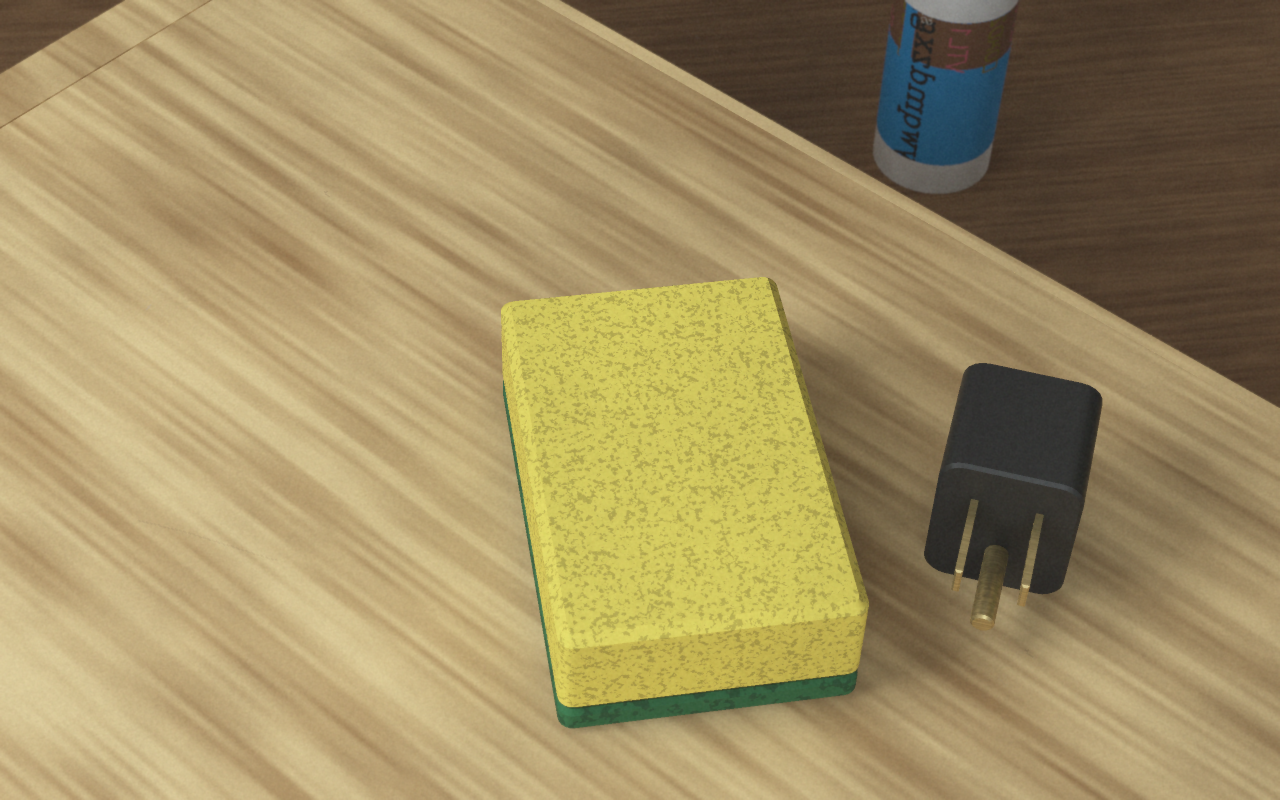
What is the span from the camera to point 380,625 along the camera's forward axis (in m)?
0.446

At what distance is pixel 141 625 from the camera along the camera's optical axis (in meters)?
0.444

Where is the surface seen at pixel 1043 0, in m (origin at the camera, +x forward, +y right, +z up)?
(0.996, 0.178, 0.176)

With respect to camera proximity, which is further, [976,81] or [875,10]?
[875,10]

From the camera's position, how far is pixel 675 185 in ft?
1.753

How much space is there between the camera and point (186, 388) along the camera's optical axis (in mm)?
487

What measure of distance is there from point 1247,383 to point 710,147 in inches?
14.52

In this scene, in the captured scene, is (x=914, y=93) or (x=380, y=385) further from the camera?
(x=914, y=93)

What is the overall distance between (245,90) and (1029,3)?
0.525 metres

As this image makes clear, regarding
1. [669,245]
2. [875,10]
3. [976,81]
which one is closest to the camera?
[669,245]

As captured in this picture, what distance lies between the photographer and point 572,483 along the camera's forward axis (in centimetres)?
43.4

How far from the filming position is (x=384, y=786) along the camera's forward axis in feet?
1.380

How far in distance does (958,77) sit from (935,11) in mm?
32

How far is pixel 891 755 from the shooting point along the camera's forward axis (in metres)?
0.428

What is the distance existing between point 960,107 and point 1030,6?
13.9 centimetres

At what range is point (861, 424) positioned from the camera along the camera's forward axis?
1.590 ft

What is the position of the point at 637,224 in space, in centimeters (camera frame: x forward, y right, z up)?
(52.5, -0.1, 4.1)
